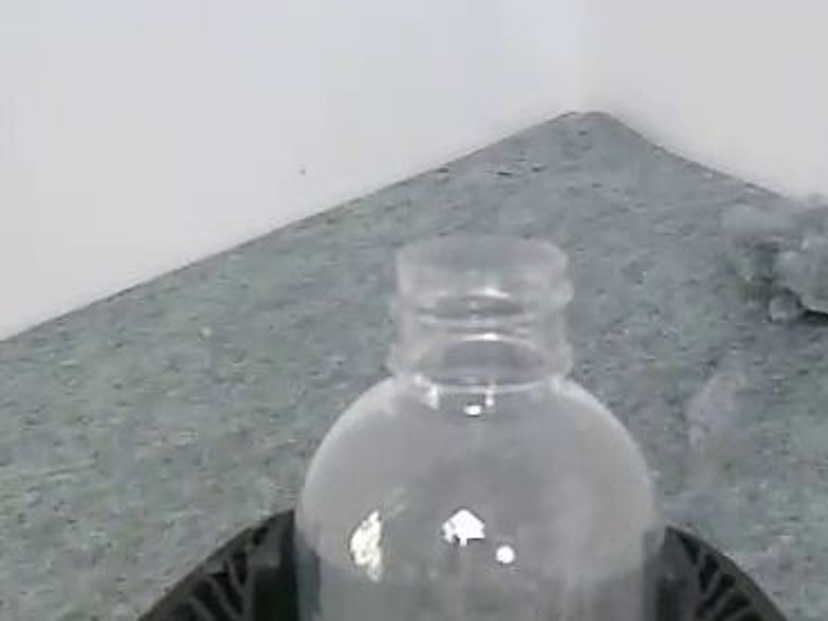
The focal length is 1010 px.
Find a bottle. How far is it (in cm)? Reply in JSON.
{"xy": [479, 530], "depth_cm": 11.4}
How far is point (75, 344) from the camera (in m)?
0.474
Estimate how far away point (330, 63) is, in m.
0.525
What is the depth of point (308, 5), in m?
0.504
